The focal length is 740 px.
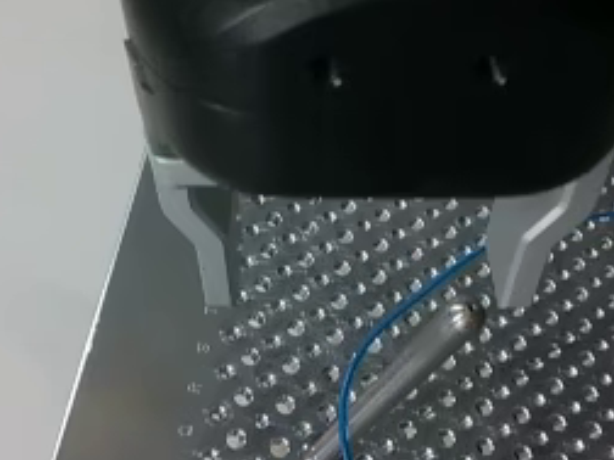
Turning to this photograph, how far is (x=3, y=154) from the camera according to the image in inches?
15.07

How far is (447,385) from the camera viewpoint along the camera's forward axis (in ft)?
1.216

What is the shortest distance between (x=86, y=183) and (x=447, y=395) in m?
0.214

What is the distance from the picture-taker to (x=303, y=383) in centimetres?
35.2

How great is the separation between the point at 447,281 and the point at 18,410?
8.81 inches

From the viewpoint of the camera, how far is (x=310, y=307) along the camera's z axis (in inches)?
14.71

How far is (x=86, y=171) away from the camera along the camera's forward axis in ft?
1.277

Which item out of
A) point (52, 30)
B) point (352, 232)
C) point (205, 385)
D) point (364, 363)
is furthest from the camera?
point (52, 30)

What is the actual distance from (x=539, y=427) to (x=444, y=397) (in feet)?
0.167

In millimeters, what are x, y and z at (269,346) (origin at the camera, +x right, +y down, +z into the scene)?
(-18, 57, 357)

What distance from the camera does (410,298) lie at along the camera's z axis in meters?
0.389

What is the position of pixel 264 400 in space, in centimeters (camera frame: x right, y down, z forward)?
(-2.0, 8.0, 34.3)

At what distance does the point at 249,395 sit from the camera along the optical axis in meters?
0.342

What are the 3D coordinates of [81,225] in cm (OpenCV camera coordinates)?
(-11.2, -0.2, 37.1)

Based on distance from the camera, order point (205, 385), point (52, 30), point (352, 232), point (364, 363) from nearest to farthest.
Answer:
point (205, 385)
point (364, 363)
point (352, 232)
point (52, 30)

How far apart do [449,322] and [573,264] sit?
257 mm

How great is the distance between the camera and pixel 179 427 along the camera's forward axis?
327 mm

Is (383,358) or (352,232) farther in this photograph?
(352,232)

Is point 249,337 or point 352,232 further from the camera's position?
point 352,232

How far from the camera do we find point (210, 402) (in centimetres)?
33.6

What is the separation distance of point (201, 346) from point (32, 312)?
78 mm

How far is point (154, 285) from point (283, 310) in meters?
0.064

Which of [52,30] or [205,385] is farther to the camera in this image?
[52,30]
